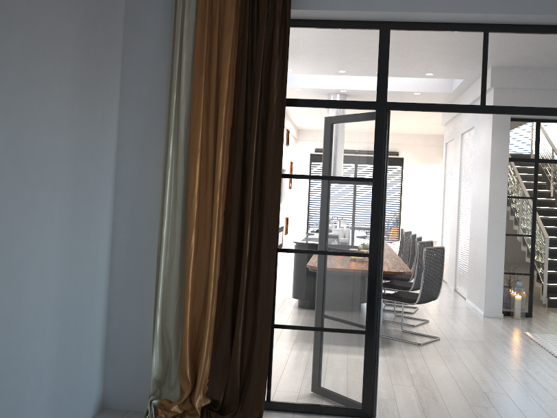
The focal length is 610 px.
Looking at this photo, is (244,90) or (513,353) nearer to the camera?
(244,90)

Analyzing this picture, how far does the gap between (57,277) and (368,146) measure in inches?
83.9

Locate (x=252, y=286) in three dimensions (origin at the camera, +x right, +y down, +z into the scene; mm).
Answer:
(-165, 489, 3890)

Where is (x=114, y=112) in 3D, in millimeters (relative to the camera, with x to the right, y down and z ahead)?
(-1086, -637, 4023)

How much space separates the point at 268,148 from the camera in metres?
3.84

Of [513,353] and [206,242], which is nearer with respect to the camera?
[206,242]

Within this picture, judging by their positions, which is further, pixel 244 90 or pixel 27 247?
pixel 244 90

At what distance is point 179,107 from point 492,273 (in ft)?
18.4

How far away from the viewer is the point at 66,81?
131 inches

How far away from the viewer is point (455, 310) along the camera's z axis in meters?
8.47

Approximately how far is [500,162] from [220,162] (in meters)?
5.34

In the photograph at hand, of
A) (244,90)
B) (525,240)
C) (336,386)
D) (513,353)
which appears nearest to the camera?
(244,90)

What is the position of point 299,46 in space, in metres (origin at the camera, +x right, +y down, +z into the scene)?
(0.15, -1.13, 4.17)

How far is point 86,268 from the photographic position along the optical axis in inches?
148

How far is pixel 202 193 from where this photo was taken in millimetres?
3972

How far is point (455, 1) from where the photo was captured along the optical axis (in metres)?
3.83

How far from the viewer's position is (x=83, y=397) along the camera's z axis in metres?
3.84

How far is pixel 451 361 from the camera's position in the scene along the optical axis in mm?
5733

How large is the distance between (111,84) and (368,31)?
176 cm

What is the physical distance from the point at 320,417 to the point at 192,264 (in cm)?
135

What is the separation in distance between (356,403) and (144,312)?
1556mm

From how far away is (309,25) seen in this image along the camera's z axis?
4152mm

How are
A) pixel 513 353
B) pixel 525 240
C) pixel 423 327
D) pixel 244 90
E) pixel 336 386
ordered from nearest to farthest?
1. pixel 244 90
2. pixel 336 386
3. pixel 513 353
4. pixel 423 327
5. pixel 525 240
